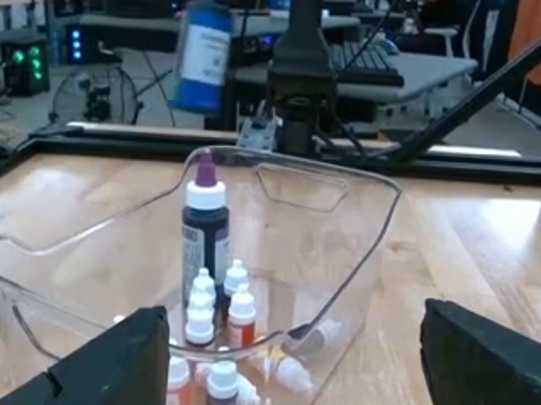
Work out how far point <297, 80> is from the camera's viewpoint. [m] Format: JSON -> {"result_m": 0.676}
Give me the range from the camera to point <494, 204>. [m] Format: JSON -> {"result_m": 0.663}
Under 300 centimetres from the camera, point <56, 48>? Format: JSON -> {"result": false}
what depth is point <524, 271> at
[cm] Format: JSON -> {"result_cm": 50.8}
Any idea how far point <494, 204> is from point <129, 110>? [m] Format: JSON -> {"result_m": 2.429}
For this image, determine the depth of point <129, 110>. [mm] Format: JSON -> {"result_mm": 2826}
